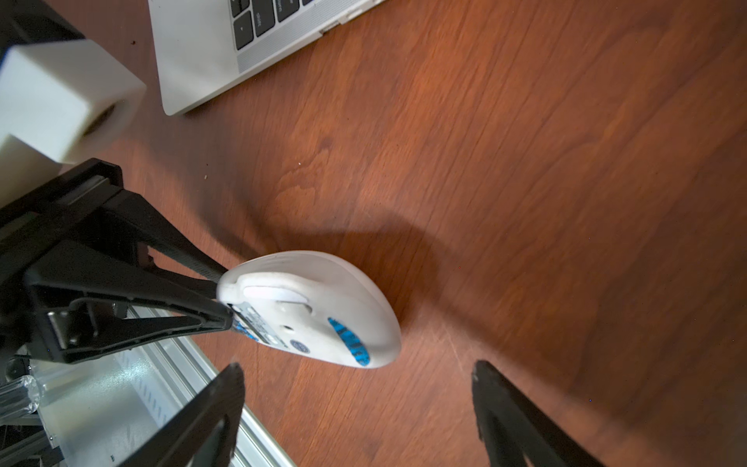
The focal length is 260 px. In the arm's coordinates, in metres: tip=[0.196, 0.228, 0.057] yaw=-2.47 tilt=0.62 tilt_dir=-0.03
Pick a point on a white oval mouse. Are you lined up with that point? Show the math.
White oval mouse: pixel (323, 308)
Spot straight below the gripper: (392, 346)
Gap right in the image ≈ -0.026 m
Gap up in the image ≈ 0.017 m
Image right, in the arm's axes = (cos(yaw), sin(yaw)) = (cos(-2.47), sin(-2.47)) = (-0.783, -0.622)
Image up, in the arm's axes = (-sin(yaw), cos(yaw)) = (0.622, -0.783)
Move = gap right · image right + gap up · image up = -0.026 · (-0.783, -0.622) + 0.017 · (0.622, -0.783) = (0.031, 0.003) m
Goal = tip + move = (0.196, 0.228) + (0.031, 0.003) = (0.227, 0.231) m
Length of the move = √(0.031² + 0.003²) = 0.031 m
Lined up (within 0.02 m)? 0.031 ≥ 0.02, so no
